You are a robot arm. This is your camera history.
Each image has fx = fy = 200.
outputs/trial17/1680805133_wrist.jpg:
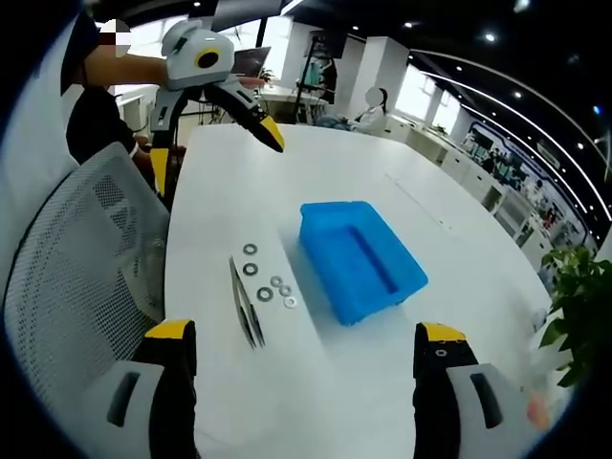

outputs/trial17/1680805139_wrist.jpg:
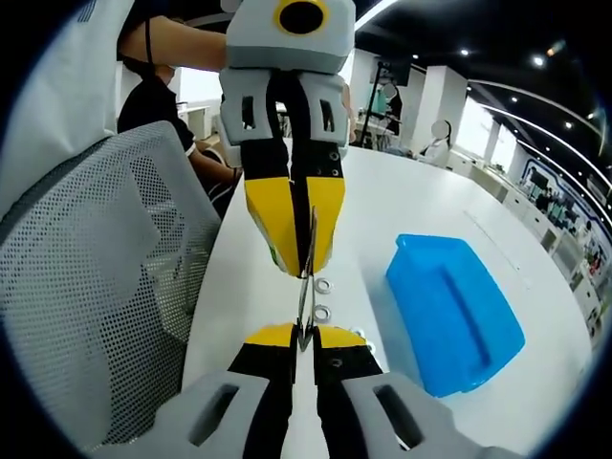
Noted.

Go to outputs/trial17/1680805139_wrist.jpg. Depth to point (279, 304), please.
175 mm.

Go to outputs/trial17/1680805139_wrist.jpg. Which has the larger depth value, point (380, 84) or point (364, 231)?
Point (380, 84).

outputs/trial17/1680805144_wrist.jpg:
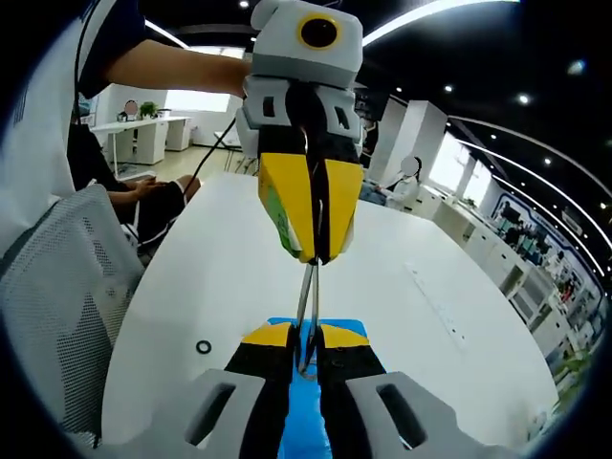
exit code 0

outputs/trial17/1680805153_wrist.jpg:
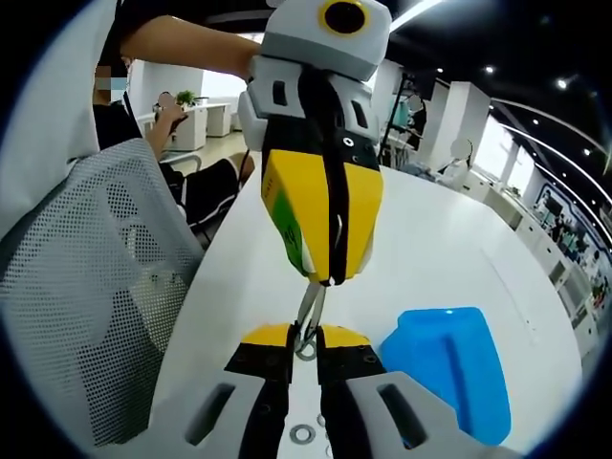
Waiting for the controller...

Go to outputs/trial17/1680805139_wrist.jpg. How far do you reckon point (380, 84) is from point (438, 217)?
1912 mm.

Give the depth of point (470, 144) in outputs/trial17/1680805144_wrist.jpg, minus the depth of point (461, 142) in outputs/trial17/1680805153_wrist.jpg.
2108 mm.

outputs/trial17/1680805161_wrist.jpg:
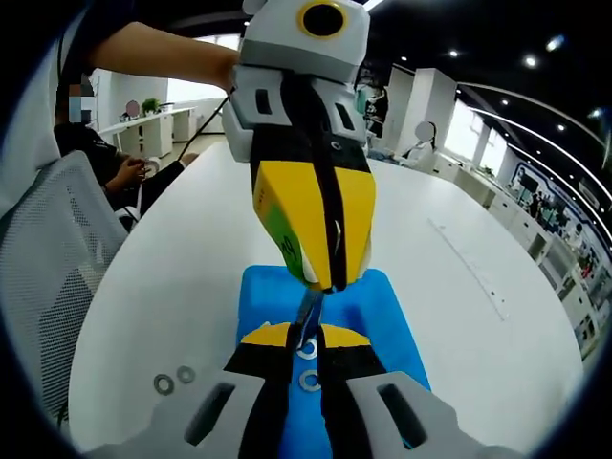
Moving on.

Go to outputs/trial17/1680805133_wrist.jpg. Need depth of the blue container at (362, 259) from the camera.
297 mm.

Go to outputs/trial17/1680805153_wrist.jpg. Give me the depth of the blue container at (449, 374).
138 mm.

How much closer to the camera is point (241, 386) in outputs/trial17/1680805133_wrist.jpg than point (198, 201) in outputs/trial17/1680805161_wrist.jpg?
165 mm.

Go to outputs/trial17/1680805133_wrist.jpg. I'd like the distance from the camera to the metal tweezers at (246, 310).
206 mm.

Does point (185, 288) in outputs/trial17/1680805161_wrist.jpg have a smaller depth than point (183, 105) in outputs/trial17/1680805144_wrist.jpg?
Yes.

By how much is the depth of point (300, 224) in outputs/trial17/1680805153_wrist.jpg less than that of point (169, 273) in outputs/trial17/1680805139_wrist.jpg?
115 mm.

